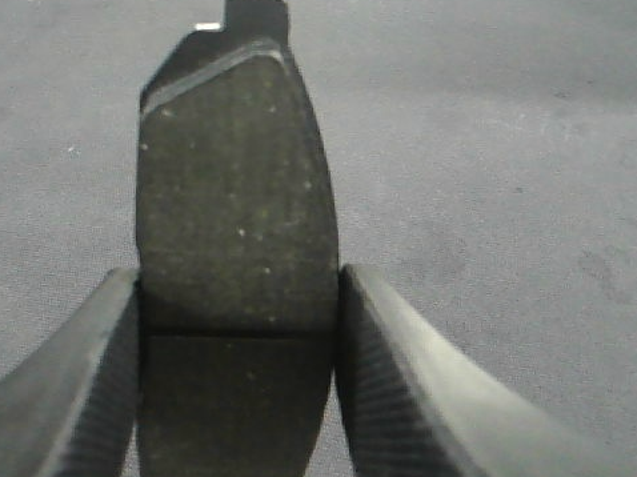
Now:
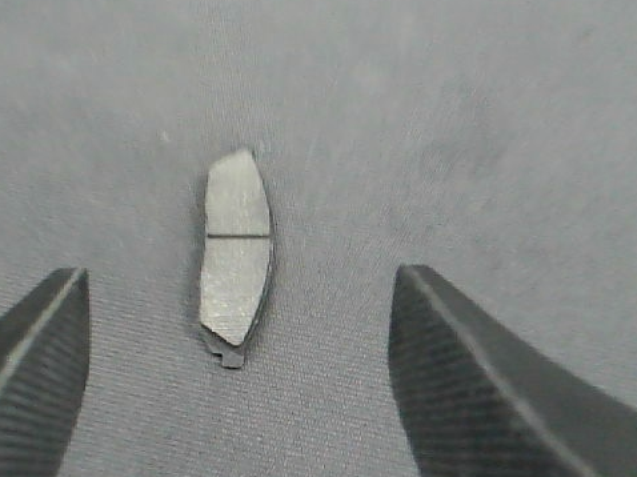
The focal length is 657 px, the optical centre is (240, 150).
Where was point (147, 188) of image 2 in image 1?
hidden
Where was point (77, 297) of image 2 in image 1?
on the gripper
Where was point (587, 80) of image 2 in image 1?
[522, 219]
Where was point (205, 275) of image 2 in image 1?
hidden
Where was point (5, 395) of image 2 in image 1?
on the gripper
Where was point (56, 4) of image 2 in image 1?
[114, 179]
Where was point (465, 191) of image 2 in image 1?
[435, 291]
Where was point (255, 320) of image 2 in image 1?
hidden
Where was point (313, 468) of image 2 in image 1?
out of view
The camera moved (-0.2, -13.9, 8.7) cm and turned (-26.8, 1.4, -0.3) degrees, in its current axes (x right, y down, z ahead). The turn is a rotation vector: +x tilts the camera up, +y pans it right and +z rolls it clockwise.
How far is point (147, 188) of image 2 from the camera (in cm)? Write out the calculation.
Match in image 1: hidden, so can't triangulate
Depth by eye: about 36.9 cm
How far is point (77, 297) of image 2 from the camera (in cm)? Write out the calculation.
Match in image 1: it moves with the camera, so can't triangulate
Depth by eye: about 10.9 cm
